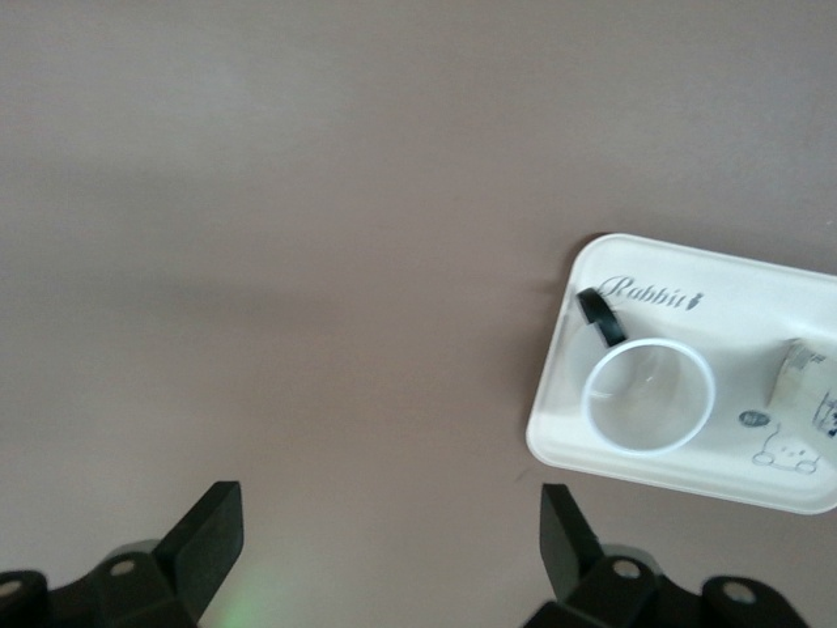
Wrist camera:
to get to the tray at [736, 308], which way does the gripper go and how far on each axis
280 mm to the right, 48 mm up and 274 mm forward

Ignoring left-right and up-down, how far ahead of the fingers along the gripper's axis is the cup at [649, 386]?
283 mm

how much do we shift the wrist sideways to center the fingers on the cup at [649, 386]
211 mm to the right

